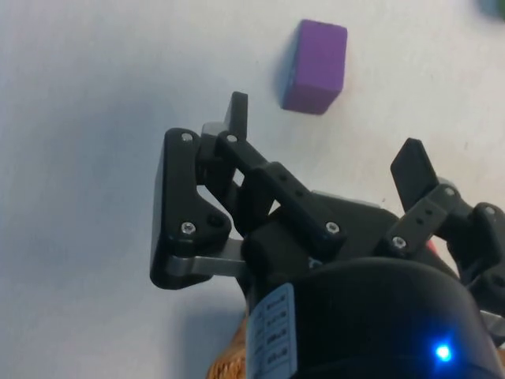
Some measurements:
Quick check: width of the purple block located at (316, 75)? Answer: 31 mm wide.
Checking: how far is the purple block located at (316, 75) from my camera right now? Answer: It's roughly 287 mm from the lens.
